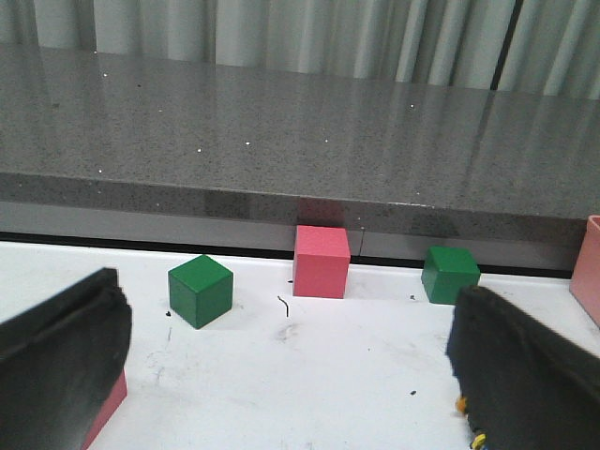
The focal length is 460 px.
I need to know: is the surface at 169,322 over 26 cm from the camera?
Yes.
